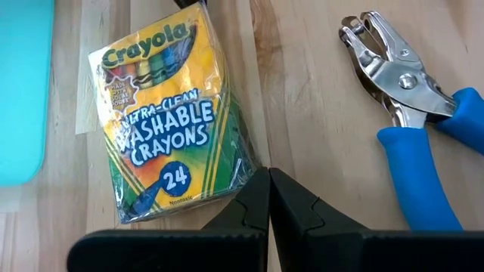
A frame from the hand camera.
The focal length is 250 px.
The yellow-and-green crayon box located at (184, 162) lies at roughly 11.5 centimetres from the camera.
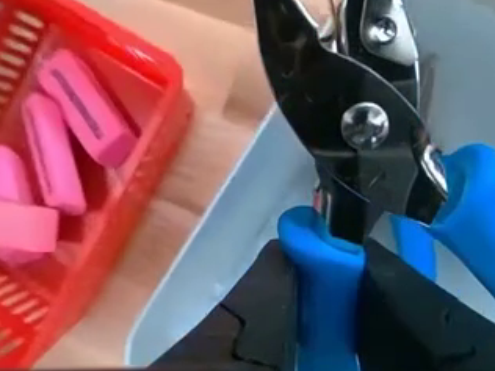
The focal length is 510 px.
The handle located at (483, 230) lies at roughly 9.6 centimetres from the camera.
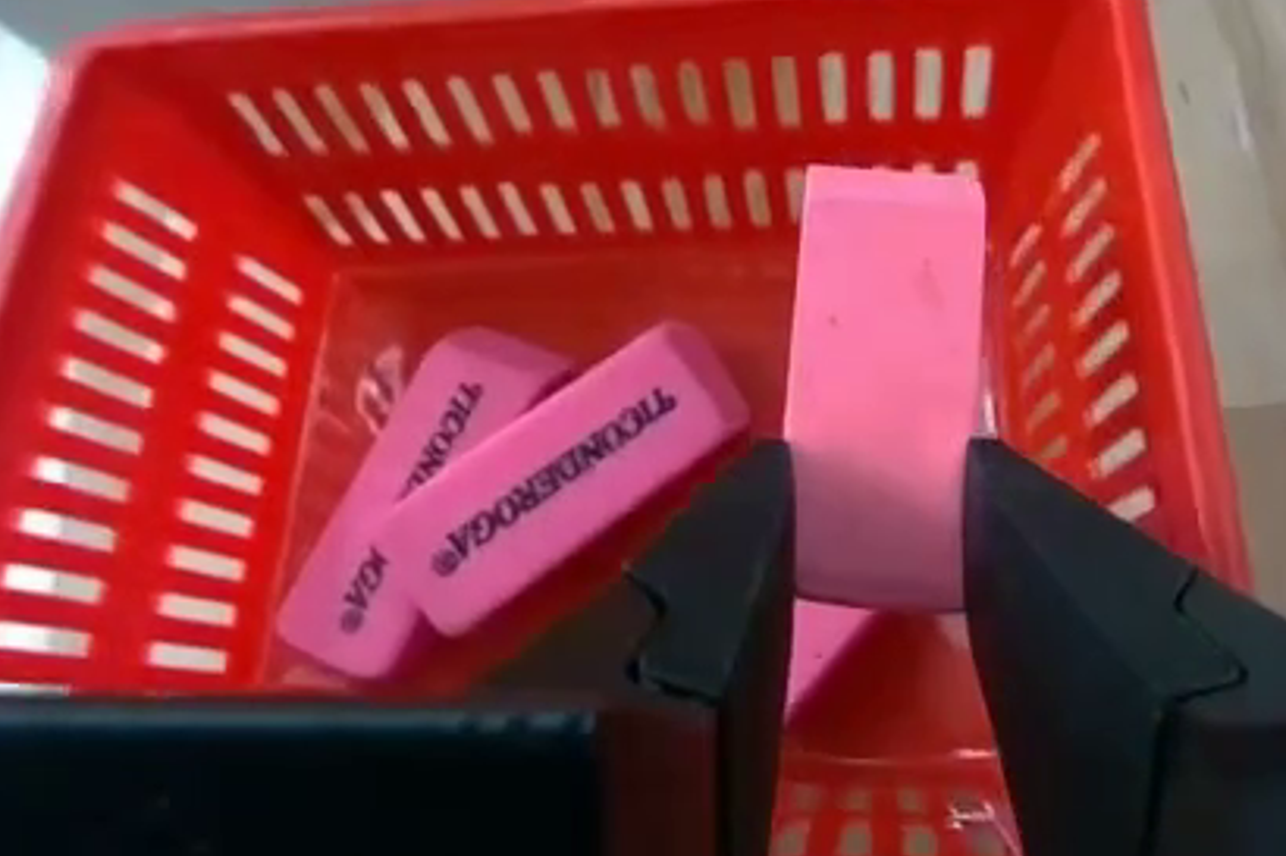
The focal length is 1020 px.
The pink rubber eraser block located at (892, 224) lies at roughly 11.2 centimetres from the camera.
